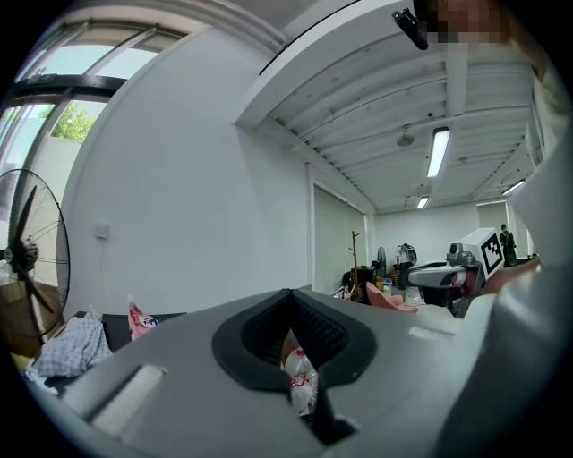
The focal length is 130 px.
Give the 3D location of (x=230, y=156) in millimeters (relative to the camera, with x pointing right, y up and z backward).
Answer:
(-497, 601, -1037)

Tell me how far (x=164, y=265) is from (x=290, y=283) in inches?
45.75

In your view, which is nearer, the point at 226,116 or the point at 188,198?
the point at 188,198

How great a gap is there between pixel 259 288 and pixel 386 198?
4097 mm

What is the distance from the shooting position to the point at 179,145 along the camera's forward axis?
74.3 centimetres

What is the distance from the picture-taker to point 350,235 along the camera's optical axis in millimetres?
3204

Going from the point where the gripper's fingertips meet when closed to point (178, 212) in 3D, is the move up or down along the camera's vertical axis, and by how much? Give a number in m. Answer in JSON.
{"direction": "up", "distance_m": 0.148}

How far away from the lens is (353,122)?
1.235 m

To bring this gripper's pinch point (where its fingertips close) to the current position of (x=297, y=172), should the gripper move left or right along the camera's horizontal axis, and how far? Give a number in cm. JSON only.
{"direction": "right", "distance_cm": 11.3}

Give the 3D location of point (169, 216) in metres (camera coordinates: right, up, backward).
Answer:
(-0.767, 0.069, -0.709)

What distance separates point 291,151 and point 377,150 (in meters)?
1.299

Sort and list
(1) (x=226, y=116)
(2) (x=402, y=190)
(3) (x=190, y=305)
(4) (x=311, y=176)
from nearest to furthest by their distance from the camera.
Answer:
(3) (x=190, y=305)
(1) (x=226, y=116)
(4) (x=311, y=176)
(2) (x=402, y=190)

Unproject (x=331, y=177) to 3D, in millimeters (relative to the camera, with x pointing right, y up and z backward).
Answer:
(751, 852, -2206)

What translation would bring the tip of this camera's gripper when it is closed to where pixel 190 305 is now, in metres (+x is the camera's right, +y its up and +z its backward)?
(-0.676, -0.486, -0.615)

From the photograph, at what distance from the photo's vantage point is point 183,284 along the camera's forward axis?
72.6 centimetres

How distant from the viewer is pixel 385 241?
161.18 inches

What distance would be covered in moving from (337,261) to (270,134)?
8.119ft

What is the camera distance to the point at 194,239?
81.5 centimetres

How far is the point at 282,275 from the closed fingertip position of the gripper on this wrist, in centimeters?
130.9

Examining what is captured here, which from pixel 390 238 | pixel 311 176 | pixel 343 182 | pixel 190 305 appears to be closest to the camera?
pixel 190 305

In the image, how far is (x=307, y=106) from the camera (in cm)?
111.4

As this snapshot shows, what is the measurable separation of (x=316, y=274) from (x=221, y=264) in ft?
4.981

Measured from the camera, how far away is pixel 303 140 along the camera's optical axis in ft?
5.097

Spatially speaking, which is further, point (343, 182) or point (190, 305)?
point (343, 182)

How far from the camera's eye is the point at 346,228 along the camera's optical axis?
3027mm

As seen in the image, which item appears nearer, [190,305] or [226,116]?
[190,305]

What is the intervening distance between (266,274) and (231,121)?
1.496 meters
